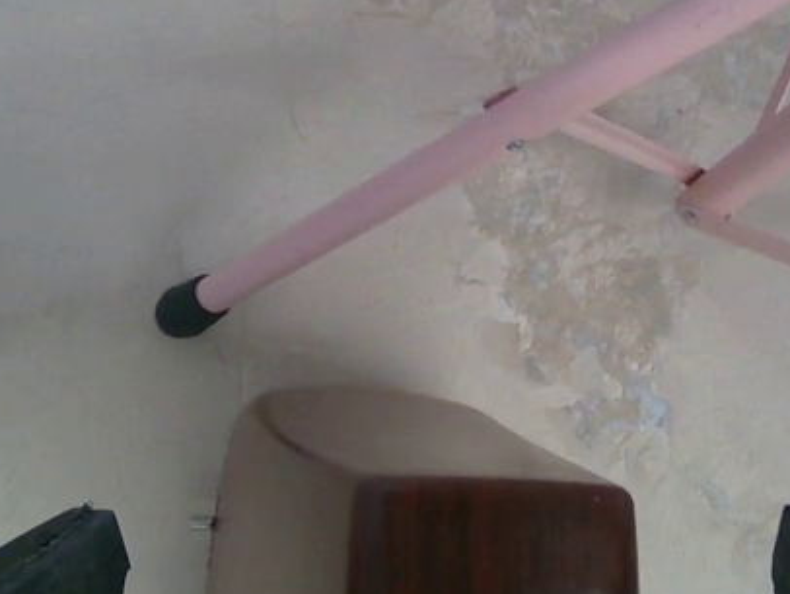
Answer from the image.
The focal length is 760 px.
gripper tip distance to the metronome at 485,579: 0.3 in.
